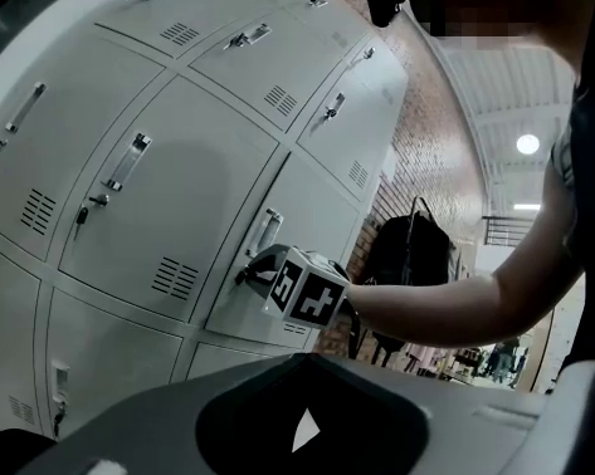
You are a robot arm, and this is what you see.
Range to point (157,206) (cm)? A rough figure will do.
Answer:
About 29 cm.
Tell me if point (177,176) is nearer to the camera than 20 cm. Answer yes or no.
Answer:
No.
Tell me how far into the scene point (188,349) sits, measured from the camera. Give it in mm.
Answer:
About 300 mm.
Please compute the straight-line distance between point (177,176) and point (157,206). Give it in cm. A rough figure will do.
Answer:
About 6 cm.
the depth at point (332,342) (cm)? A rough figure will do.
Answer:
About 113 cm.
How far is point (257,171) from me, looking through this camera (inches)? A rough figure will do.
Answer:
About 15 in.
